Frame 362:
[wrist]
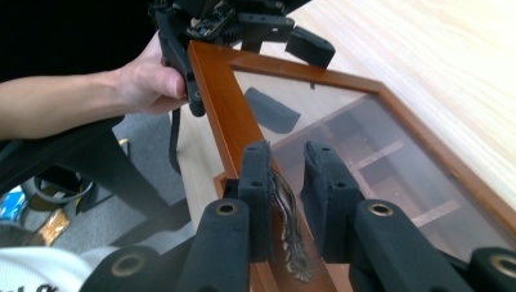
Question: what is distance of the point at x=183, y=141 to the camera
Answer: approximately 43 centimeters

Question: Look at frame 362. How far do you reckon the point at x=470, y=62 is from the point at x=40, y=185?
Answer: approximately 178 centimeters

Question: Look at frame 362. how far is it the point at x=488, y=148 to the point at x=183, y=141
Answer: approximately 37 centimeters

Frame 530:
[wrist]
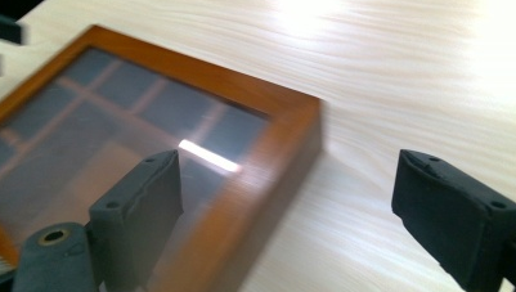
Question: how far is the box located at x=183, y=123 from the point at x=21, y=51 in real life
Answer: approximately 37 centimeters

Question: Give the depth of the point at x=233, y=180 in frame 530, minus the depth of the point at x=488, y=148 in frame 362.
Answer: -10 centimeters

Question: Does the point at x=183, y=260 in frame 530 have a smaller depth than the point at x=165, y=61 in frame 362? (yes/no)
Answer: yes

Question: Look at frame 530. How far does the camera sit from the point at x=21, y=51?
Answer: approximately 41 centimeters

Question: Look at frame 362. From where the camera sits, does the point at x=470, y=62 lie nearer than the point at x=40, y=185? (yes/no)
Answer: yes

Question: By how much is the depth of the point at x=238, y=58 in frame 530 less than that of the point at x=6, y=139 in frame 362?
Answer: 8 centimeters

